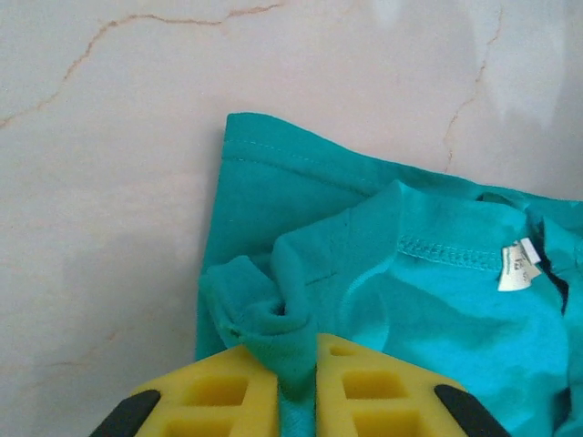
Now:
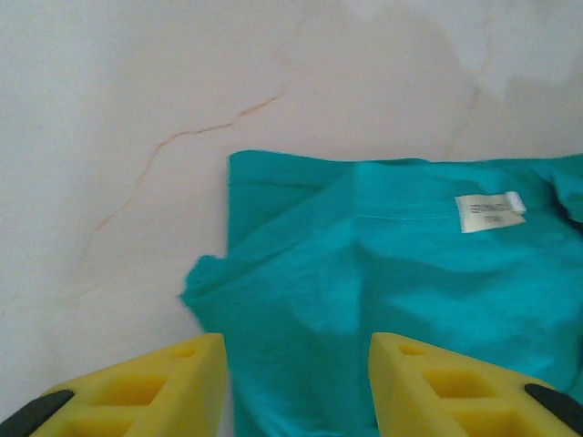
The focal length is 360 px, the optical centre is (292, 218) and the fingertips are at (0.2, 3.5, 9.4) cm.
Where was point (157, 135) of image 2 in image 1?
[106, 8]
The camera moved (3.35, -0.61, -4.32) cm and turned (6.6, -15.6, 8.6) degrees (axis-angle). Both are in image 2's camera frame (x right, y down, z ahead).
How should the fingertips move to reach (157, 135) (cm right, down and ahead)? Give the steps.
Same point in image 1: (106, 8)
Lens distortion: small
Corrected for the turn = (106, 8) rotated by (-6.6, 15.6, -8.6) degrees = (202, 96)
Parallax in x = 202 - 157 = 45 px
Pixels from centre = 202 - 292 = -90 px
Depth = (focal length × move right - pixels from centre × move ahead) / parallax = (360 × 3.35 - (-90) × (-4.32)) / 45 = (1206 - 388.8) / 45 = 817.2 / 45 = 18.2 cm
Right of the camera = (x - centre x) × depth / focal length = (157 - 292) × 18.2 / 360 = -6.8 cm
Down from the camera = (y - centre y) × depth / focal length = (135 - 218) × 18.2 / 360 = -4.2 cm
From the fingertips = (right, down, depth) - fingertips = (-6.8, -4.2, 18.2) - (0.2, 3.5, 9.4) = (-7.0, -7.7, 8.8) cm
Between the fingers? no
